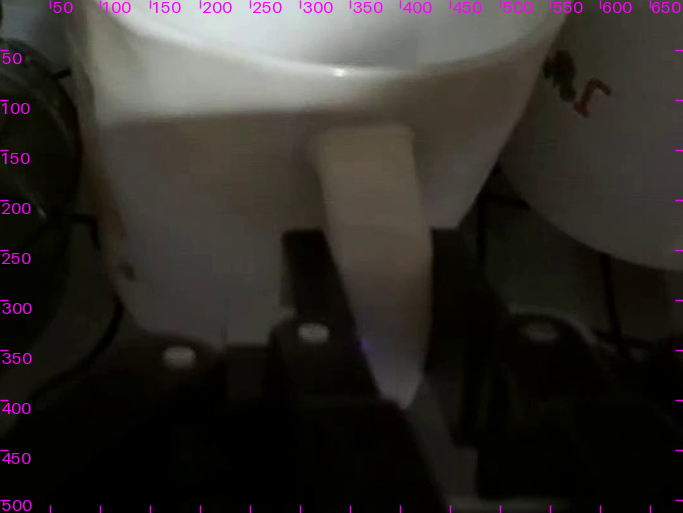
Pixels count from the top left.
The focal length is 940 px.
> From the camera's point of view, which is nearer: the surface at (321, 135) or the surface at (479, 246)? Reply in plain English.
Between the surface at (321, 135) and the surface at (479, 246), the one that comes first in depth is the surface at (321, 135).
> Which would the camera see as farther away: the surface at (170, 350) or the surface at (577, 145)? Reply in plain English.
Measured from the camera, the farther of the surface at (170, 350) and the surface at (577, 145) is the surface at (577, 145).
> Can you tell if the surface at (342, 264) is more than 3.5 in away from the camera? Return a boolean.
true
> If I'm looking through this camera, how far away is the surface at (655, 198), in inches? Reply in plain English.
Looking through the camera, the surface at (655, 198) is about 10.8 in away.
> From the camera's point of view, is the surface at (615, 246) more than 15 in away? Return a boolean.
false
